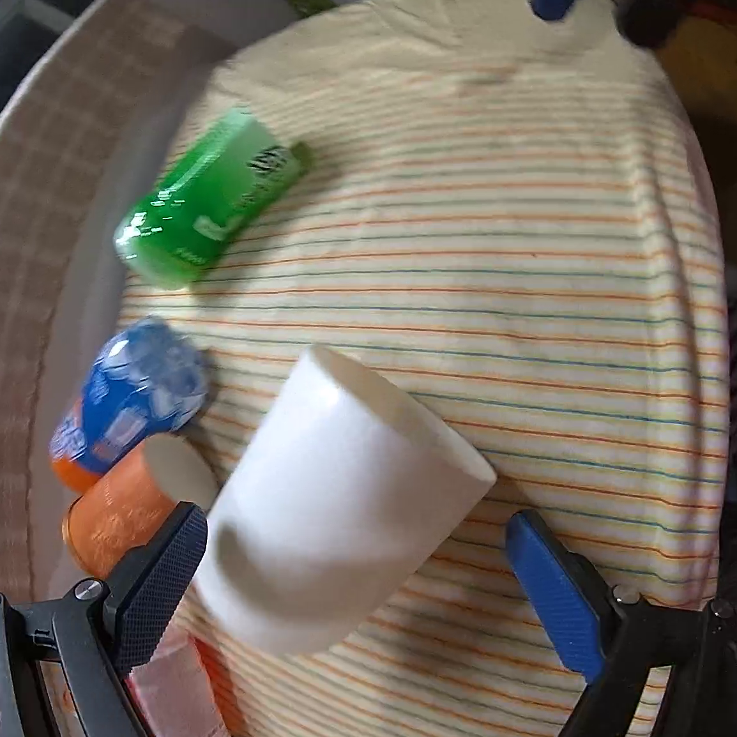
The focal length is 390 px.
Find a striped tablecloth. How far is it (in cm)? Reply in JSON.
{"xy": [541, 267], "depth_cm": 14.1}
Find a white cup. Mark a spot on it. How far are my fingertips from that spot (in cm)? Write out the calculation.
Where the fingertips would meet: at (351, 505), depth ≈ 13.1 cm
White cup: at (337, 502), depth ≈ 9.6 cm
Ahead = object depth − fingertip depth = 9.6 − 13.1 = -3.5 cm
Right of the fingertips ≈ -0.3 cm
Down from the fingertips ≈ -1.0 cm
Distance = √(ahead² + right² + down²) = √((-3.5)² + (-0.3)² + (-1.0)²) = 3.7 cm
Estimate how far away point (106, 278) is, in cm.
30.0
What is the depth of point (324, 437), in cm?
9.6
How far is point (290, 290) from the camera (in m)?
0.202
